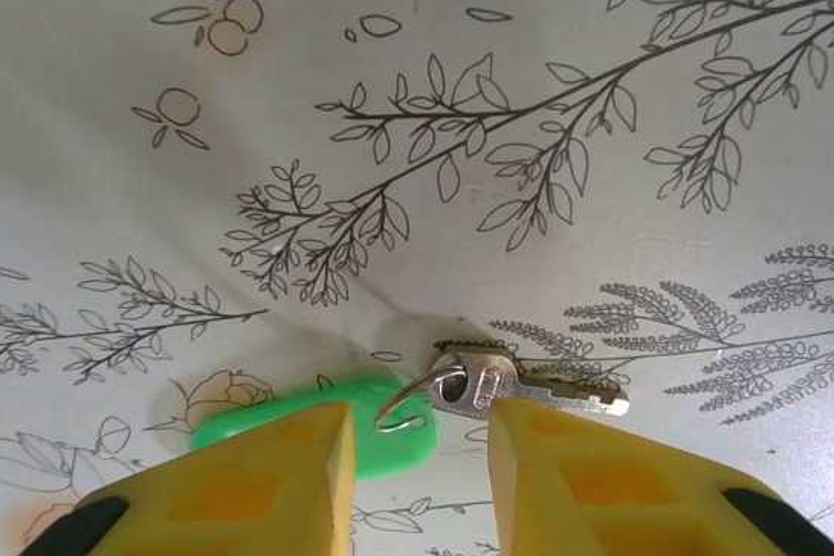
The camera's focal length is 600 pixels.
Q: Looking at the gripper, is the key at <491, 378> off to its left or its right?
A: Right
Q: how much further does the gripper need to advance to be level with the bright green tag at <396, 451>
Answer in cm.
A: 1.1 centimeters
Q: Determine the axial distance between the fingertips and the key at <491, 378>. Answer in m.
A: 0.011 meters
